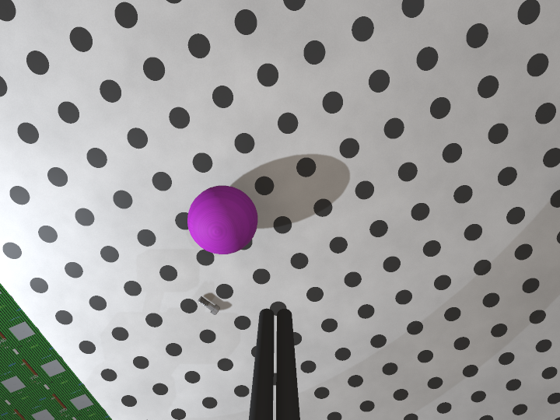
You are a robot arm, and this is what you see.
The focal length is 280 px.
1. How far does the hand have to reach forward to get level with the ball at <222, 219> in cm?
12.0 cm
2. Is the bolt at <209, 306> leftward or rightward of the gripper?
Left
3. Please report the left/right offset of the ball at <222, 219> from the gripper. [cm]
3.9 cm to the left
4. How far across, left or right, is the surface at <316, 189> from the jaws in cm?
3.6 cm to the right
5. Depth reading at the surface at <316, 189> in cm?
25.5 cm
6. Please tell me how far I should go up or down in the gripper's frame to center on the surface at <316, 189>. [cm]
1.1 cm up
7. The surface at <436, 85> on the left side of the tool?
No
